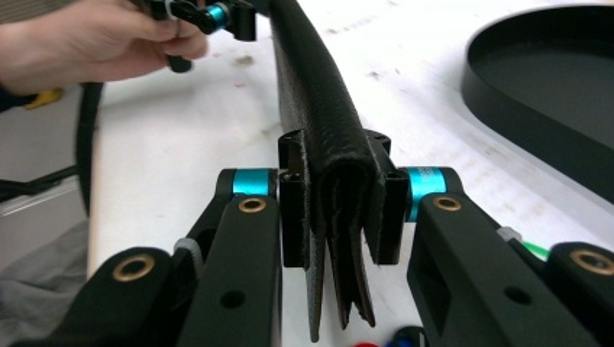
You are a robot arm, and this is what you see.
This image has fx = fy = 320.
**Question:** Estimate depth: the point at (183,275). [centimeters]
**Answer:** 6.3

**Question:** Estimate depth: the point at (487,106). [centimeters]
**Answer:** 21.5

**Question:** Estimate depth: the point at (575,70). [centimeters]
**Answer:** 24.8

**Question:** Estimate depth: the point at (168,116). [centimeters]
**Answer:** 31.0

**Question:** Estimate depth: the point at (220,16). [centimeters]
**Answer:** 20.0

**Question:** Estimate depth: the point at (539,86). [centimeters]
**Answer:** 24.2

